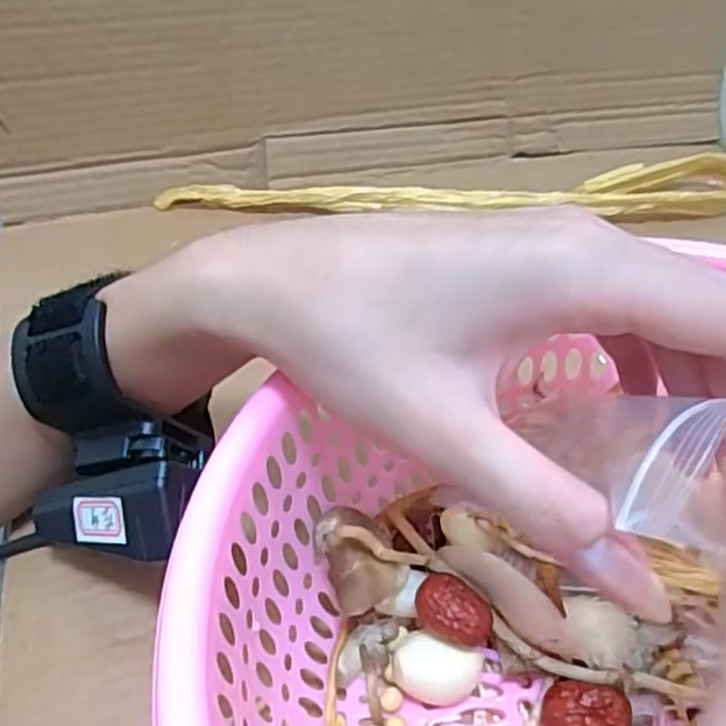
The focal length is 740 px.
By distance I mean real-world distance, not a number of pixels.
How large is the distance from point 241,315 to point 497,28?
1.131ft

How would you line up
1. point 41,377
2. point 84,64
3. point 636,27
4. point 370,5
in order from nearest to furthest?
point 41,377 < point 84,64 < point 370,5 < point 636,27

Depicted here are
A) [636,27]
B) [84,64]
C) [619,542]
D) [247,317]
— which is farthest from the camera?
[636,27]

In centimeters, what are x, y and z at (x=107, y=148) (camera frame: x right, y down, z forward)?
(-14.3, -12.0, 41.5)

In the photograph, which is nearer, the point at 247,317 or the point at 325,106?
the point at 247,317

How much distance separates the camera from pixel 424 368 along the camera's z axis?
0.601 feet

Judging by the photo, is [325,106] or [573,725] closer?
[573,725]

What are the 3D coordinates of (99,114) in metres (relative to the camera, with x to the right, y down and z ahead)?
(-0.144, -0.135, 0.406)

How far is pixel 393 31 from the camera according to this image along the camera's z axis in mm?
449

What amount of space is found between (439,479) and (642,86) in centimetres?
35.1

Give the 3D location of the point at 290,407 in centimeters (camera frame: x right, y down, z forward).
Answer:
(-2.1, 1.3, 21.8)

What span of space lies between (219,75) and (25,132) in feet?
0.359

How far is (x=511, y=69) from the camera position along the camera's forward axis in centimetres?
47.1

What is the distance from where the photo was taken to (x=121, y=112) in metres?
0.410

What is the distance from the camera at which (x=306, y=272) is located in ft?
0.631

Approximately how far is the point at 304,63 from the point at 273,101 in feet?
0.093

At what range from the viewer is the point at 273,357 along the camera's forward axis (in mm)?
201

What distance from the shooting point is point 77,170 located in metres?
0.415

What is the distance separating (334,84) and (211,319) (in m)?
0.290

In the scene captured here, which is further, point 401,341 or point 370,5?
point 370,5

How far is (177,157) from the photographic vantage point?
0.433 meters

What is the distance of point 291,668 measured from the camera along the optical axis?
220 millimetres

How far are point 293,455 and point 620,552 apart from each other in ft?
0.321
